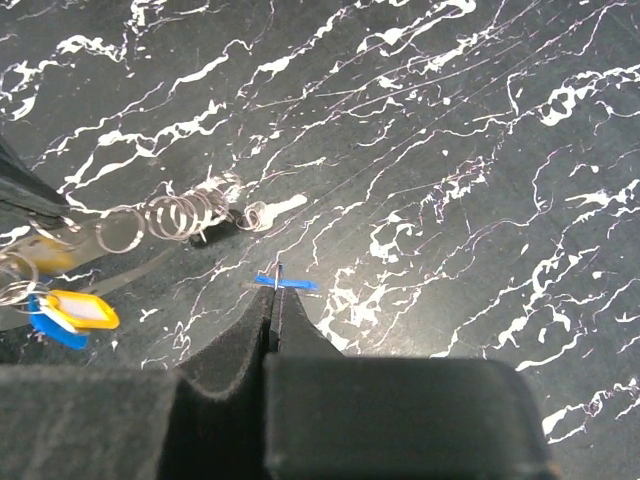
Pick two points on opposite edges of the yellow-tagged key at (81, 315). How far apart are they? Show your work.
True size: about 1.5 cm
Opposite edges: (80, 328), (85, 294)
Size in pixels = sqrt((85 - 80)^2 + (328 - 294)^2) = 34 px
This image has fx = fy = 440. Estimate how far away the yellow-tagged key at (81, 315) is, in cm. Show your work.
Distance from the camera = focal length * true size / size in pixels = 440 * 1.5 / 34 = 19.4 cm
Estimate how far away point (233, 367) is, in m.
0.079
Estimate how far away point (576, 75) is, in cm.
38.2
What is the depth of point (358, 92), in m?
0.385
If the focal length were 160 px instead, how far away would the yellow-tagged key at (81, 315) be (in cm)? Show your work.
Distance from the camera = focal length * true size / size in pixels = 160 * 1.5 / 34 = 7.1 cm
